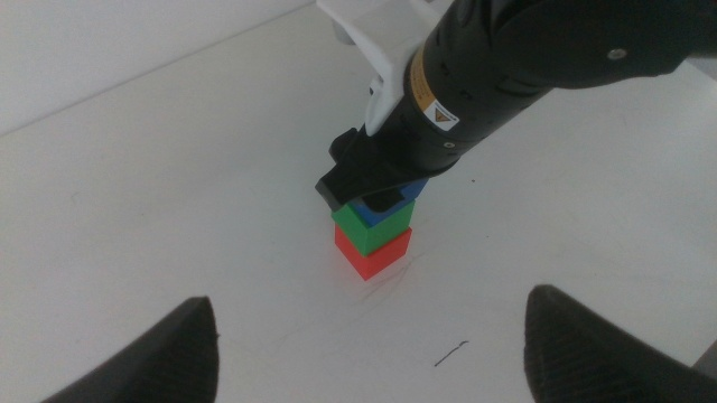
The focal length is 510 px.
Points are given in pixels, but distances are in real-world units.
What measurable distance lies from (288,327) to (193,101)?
323mm

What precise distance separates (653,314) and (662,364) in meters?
0.461

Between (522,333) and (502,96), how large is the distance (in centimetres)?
31.4

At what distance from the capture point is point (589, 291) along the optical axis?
48.8 centimetres

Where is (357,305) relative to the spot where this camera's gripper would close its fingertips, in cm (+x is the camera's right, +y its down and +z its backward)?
(-0.4, 6.6, -35.5)

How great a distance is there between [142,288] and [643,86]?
63.4 cm

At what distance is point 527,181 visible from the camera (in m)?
0.565

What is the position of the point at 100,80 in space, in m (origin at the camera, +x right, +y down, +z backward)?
(-0.301, -0.142, -0.596)

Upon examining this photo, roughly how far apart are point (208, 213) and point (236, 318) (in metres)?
0.124

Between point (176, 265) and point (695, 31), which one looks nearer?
point (695, 31)

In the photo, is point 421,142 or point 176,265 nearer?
point 421,142

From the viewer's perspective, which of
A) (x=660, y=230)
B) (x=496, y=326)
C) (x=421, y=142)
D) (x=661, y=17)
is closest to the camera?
(x=661, y=17)

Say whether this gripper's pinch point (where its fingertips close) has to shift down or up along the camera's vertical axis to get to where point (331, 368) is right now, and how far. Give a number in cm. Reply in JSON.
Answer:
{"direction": "down", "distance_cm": 11.4}

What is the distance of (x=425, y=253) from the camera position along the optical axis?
1.673 ft

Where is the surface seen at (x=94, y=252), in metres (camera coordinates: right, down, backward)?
(-0.259, 0.050, -0.502)

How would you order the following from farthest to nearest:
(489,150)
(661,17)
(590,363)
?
(489,150), (661,17), (590,363)

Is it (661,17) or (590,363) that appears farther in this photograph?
(661,17)

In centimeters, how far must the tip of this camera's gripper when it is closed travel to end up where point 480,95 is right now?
13.0

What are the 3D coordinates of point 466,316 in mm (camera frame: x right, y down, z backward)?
(101, 106, -472)

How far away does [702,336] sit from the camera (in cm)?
46.3

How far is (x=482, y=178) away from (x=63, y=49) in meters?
0.475

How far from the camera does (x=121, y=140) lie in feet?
1.925

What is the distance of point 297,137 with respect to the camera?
0.597 metres

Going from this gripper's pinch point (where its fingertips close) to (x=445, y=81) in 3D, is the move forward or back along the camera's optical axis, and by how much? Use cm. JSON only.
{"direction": "forward", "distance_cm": 10.2}

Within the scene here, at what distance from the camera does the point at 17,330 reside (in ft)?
1.489

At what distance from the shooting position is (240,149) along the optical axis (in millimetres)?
585

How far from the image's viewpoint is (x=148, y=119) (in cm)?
60.8
